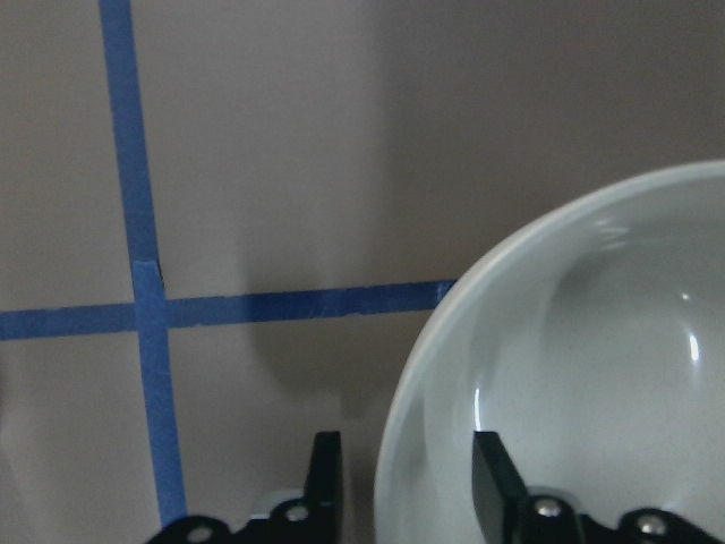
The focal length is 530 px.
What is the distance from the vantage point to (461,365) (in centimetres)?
17.7

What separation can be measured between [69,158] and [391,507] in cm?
14.7

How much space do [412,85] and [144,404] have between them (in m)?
0.142

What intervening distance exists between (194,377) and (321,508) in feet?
0.284

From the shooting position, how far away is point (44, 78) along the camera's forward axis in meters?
0.165

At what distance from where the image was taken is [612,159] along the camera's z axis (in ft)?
0.583

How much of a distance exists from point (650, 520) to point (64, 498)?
189 millimetres

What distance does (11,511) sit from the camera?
18.9 centimetres

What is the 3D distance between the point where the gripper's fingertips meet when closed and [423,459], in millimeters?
8

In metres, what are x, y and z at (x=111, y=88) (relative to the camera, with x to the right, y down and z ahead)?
(-0.080, -0.059, 0.166)

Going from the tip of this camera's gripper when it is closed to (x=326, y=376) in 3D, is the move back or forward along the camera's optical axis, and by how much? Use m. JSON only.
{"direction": "forward", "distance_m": 0.026}

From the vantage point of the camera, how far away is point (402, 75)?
0.170m

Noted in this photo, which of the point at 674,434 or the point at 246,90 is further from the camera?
the point at 674,434

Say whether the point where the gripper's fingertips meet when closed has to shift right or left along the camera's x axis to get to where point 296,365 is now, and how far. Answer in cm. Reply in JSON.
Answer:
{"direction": "left", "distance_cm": 3.7}

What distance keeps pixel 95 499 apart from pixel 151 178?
0.385ft

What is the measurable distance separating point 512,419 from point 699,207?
0.302 ft

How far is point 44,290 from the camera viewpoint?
0.577 feet

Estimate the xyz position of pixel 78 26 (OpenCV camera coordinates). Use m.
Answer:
(-0.089, -0.077, 0.163)

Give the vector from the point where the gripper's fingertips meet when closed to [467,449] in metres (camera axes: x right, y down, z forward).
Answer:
(0.023, 0.003, 0.022)

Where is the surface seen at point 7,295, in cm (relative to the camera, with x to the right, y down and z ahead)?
(-12.0, 0.7, 17.6)

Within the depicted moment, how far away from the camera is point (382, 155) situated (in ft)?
0.570

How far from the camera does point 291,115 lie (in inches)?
6.71

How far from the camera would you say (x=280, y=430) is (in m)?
0.188
